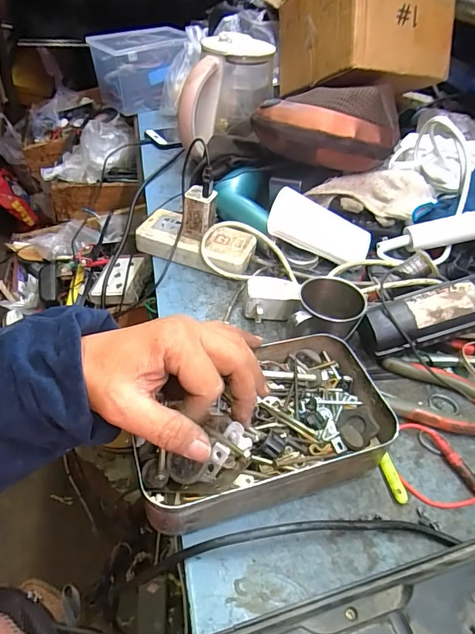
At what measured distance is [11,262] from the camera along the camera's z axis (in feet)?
2.524

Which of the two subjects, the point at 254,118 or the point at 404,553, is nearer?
the point at 404,553

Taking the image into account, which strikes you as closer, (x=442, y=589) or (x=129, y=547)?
(x=442, y=589)

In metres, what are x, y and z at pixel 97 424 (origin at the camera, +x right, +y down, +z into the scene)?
(-0.098, 0.075, 0.301)

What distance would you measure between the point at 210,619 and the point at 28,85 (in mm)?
2321

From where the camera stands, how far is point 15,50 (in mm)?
1878

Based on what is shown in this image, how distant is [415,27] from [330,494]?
69.1 cm

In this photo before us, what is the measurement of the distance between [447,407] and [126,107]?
3.108 feet

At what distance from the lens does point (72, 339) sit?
29.5cm

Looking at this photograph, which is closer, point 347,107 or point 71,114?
point 347,107

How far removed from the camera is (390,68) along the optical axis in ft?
2.180

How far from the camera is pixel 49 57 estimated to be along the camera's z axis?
1.821 metres

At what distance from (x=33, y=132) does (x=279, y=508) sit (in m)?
1.370

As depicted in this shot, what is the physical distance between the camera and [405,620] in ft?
0.845

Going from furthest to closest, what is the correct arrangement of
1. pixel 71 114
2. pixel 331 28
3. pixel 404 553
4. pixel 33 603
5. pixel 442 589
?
pixel 71 114, pixel 331 28, pixel 33 603, pixel 404 553, pixel 442 589

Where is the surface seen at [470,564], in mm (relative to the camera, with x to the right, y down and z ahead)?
(153, 163, 291)

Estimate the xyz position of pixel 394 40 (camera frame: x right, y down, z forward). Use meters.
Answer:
(0.238, -0.421, 0.659)

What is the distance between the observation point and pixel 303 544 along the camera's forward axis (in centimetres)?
33.0

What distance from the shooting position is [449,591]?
0.902ft

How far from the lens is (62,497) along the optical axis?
1121mm

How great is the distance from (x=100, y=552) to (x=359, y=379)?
0.932 meters

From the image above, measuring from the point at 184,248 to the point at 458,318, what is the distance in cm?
32.4

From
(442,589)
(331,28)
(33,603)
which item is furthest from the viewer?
(331,28)
